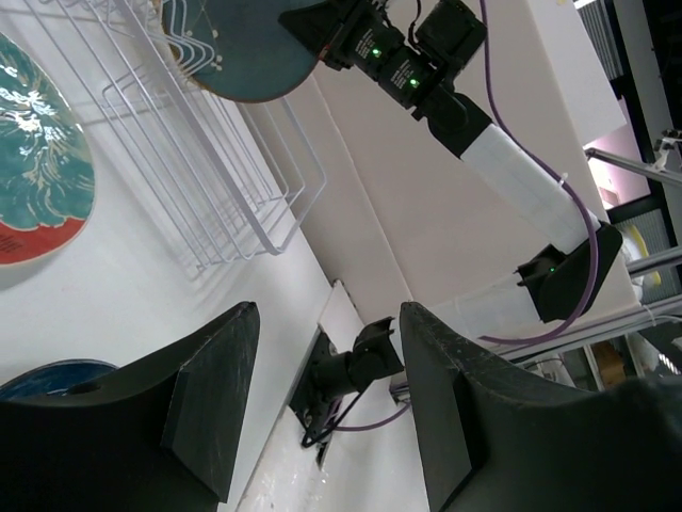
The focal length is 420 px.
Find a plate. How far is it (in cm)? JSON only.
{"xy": [259, 63], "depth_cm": 52.2}
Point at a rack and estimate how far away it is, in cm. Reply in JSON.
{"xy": [141, 128], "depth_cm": 47.2}
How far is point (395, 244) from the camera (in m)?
0.863
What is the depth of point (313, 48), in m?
0.504
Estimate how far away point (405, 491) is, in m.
0.824
